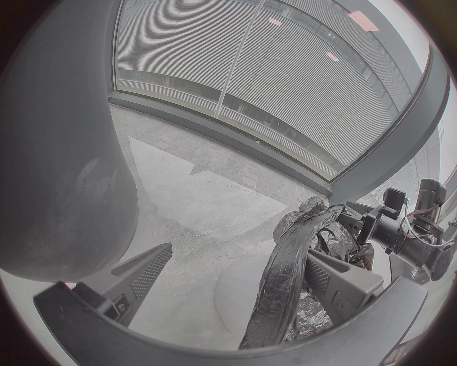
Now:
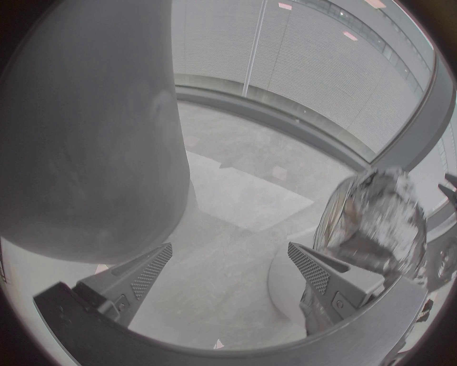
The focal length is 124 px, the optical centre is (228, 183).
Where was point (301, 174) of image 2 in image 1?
[254, 197]
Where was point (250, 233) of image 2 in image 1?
[195, 257]
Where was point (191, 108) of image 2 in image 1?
[154, 123]
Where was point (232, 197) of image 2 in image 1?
[180, 222]
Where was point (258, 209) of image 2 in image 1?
[205, 233]
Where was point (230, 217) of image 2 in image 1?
[177, 242]
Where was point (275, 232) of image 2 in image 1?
[219, 255]
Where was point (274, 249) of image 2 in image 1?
[218, 271]
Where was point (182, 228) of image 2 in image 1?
[133, 250]
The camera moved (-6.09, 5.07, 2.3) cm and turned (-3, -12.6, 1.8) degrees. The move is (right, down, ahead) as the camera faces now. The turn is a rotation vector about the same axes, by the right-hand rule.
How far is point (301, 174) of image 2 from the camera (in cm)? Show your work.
In image 1: (254, 197)
Lens distortion: too large to triangulate
Depth ≈ 36.9 cm
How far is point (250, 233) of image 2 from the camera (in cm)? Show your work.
In image 1: (195, 257)
Lens distortion: too large to triangulate
Depth ≈ 25.4 cm
